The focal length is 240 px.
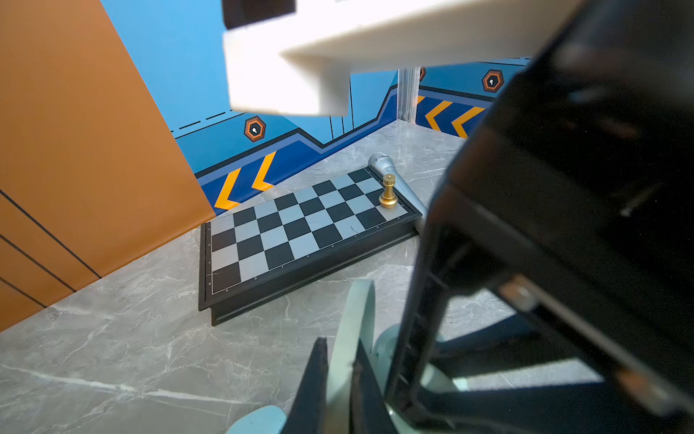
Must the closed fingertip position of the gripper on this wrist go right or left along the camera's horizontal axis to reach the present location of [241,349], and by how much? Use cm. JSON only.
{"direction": "left", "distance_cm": 11.4}

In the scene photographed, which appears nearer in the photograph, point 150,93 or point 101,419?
point 101,419

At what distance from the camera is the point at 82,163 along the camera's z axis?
34.3cm

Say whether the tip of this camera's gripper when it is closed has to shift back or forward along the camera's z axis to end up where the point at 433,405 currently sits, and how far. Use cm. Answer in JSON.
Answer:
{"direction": "back", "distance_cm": 2.0}

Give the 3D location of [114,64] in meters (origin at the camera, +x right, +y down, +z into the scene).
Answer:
(-0.299, -0.184, 0.324)

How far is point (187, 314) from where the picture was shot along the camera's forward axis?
32.8 centimetres

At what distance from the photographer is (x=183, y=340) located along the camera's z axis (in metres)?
0.303

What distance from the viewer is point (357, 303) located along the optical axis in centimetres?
9.7

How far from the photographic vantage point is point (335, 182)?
1.465ft

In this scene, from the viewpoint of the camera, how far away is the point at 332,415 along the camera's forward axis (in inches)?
2.79

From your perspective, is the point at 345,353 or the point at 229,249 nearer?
the point at 345,353

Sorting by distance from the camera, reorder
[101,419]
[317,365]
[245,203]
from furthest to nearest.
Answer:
[245,203] > [101,419] > [317,365]

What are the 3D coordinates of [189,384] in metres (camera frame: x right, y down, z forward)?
(-0.163, 0.176, 0.266)

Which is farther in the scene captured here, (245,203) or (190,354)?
(245,203)

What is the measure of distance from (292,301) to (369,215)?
0.522 feet

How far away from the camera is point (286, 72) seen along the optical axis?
2.40 inches

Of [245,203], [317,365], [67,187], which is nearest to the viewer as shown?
[317,365]

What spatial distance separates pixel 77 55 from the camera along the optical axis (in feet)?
0.986

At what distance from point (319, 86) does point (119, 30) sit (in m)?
0.420

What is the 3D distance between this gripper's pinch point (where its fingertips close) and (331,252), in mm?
237

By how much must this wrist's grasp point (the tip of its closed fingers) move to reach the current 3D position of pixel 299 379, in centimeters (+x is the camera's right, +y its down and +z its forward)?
(-4.0, 11.5, 16.4)

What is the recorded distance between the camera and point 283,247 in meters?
0.345

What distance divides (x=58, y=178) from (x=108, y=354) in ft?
0.767

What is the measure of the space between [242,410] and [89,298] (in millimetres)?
309

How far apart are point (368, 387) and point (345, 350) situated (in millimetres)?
15

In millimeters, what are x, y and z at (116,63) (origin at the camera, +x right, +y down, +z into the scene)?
(-296, -187, 325)

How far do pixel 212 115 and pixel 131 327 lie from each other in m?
0.323
